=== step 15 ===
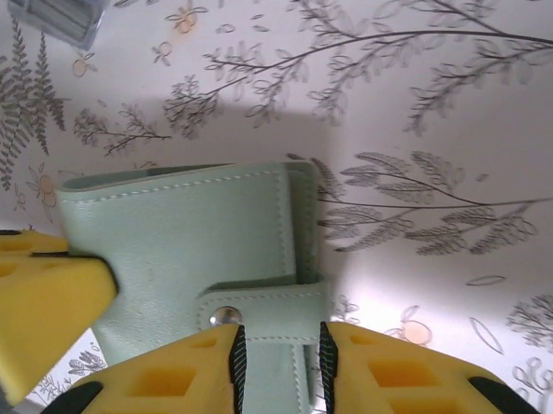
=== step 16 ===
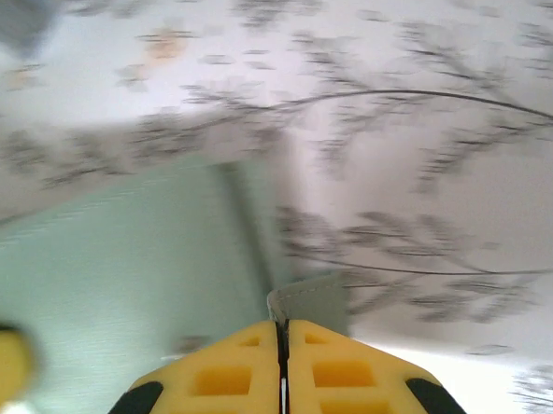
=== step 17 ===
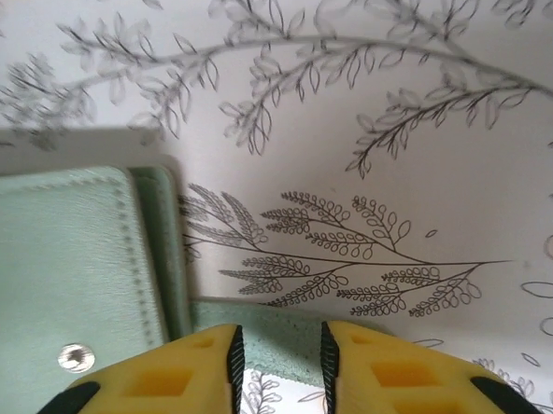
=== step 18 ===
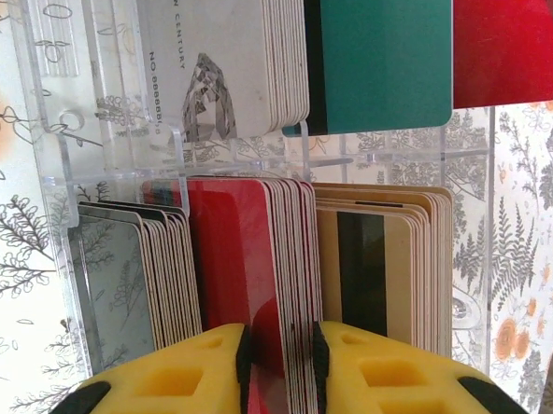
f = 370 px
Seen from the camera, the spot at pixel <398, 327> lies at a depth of 8.6 centimeters.
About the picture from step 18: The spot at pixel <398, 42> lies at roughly 8.8 centimeters from the camera.
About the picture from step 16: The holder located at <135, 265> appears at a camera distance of 12.6 centimeters.
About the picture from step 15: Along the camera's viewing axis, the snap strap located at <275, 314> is 12.5 centimeters out.
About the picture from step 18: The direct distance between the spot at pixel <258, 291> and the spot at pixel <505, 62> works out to 8.2 centimeters.
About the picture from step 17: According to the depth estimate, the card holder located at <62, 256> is 9.7 centimeters from the camera.
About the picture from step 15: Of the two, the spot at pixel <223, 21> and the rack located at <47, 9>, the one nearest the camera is the spot at pixel <223, 21>.
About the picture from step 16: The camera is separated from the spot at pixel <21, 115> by 13.9 centimeters.
